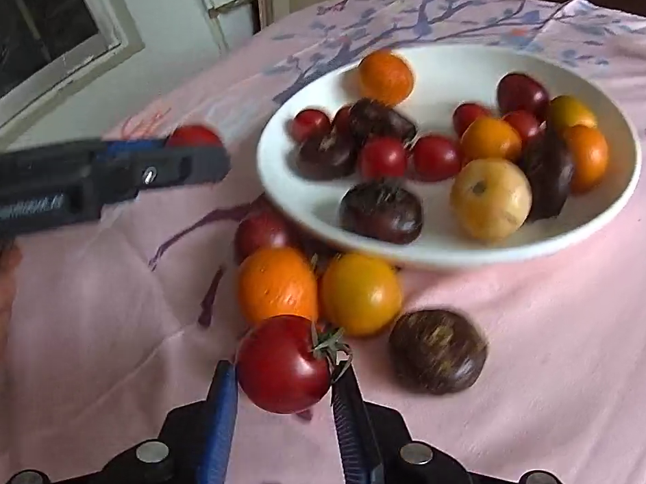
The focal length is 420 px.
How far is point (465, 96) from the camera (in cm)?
30.3
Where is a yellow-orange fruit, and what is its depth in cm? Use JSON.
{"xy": [362, 294], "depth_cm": 18.1}
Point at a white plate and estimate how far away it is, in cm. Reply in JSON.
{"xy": [618, 183], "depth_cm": 17.1}
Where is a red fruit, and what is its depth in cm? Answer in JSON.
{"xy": [262, 231], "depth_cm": 22.3}
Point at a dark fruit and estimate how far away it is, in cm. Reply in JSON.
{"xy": [436, 348], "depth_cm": 16.0}
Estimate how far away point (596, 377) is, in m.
0.143
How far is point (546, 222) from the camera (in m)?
0.195
